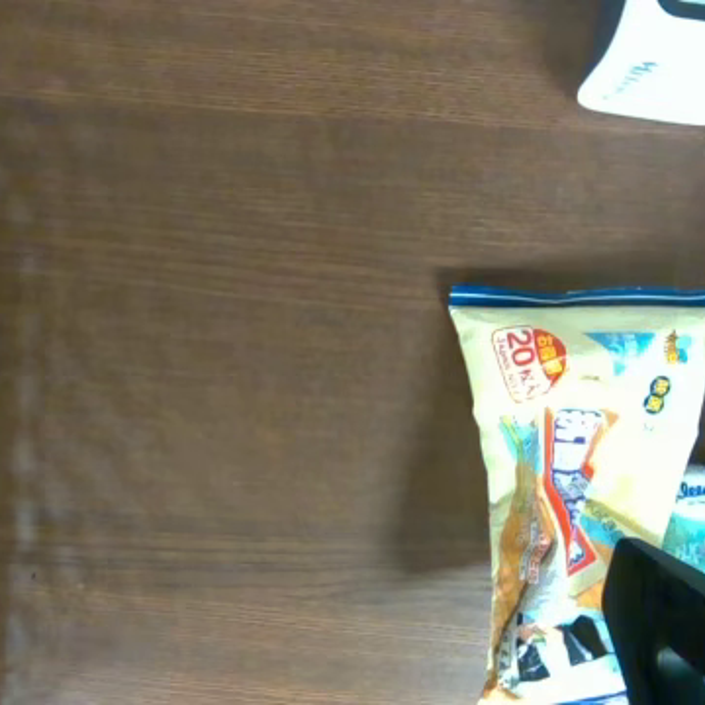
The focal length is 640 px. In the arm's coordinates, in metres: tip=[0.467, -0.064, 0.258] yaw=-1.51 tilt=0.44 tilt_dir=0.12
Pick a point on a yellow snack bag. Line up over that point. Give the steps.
Yellow snack bag: at (584, 359)
Spot straight below the gripper: (310, 404)
Offset right in the picture ≈ 0.139 m
Offset up in the picture ≈ 0.030 m
Picture right, in the arm's axes = (cos(yaw), sin(yaw)) = (cos(-1.51), sin(-1.51)) = (0.061, -0.998)
Picture up, in the arm's axes = (-sin(yaw), cos(yaw)) = (0.998, 0.061)
Move = offset right × picture right + offset up × picture up = 0.139 × (0.061, -0.998) + 0.030 × (0.998, 0.061) = (0.038, -0.137) m
Goal = tip + move = (0.467, -0.064) + (0.038, -0.137) = (0.505, -0.201) m
Length of the move = √(0.038² + (-0.137)²) = 0.142 m
Lined up before the move (within 0.02 m)? 0.142 ≥ 0.02, so no
